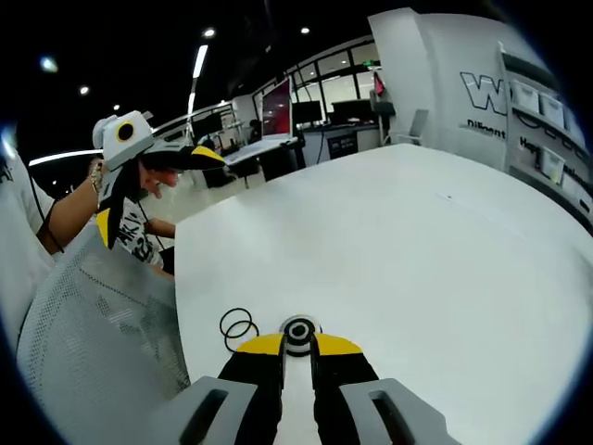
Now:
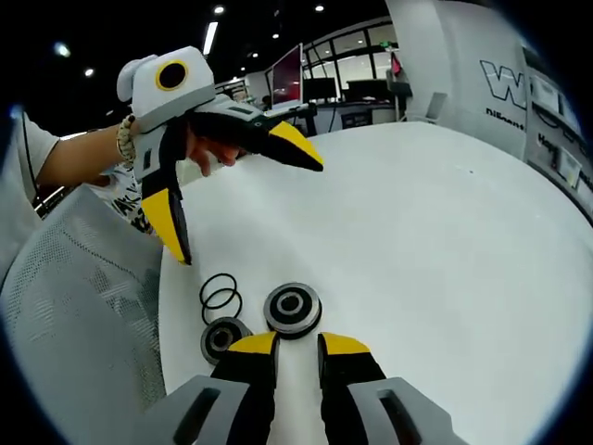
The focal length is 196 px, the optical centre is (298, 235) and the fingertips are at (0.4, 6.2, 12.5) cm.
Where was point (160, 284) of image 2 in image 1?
[179, 317]
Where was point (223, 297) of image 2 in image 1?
[241, 328]
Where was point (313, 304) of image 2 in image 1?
[316, 330]
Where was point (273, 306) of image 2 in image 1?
[286, 333]
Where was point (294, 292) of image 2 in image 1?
[301, 322]
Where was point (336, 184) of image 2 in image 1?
[325, 214]
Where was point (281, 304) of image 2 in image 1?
[292, 331]
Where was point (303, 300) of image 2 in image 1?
[308, 328]
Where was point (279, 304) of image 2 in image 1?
[290, 331]
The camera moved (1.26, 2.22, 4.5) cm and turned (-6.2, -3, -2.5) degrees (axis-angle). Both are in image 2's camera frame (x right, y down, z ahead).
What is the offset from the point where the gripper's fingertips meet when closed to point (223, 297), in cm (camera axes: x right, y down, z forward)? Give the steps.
Match in image 1: (241, 328)
Lens distortion: significant, but it mostly cancels in the depth
With the camera's turn undone = (241, 328) rotated by (6.2, 3, 2.5) degrees = (251, 300)
Shift in x = 251 - 223 = 28 px
Pixels from centre = 251 - 298 = -47 px
Depth = (focal length * move right - pixels from centre * move ahead) / shift = (196 * 1.26 - (-47) * 4.5) / 28 = (246.96 - (-211.5)) / 28 = 458.46 / 28 = 16.4 cm
Right of the camera: about -6.9 cm
Down from the camera: about 5.6 cm
From the fingertips = (right, down, depth) - fingertips = (-6.9, 5.6, 16.4) - (0.4, 6.2, 12.5) = (-7.3, -0.6, 3.9) cm
Is that point where the fingertips would close? no
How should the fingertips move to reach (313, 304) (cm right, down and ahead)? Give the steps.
Match in image 1: (316, 330)
Lens distortion: small
With the camera's turn undone = (316, 330) rotated by (6.2, 3, 2.5) degrees = (322, 306)
Shift in x = 322 - 313 = 9 px, too small to triangulate
Depth by eye: about 13.4 cm
Right of the camera: about 1.1 cm
Down from the camera: about 4.9 cm
From the fingertips = (right, down, depth) - fingertips = (1.1, 4.9, 13.4) - (0.4, 6.2, 12.5) = (0.7, -1.3, 0.9) cm
Is that point where the fingertips would close? maybe
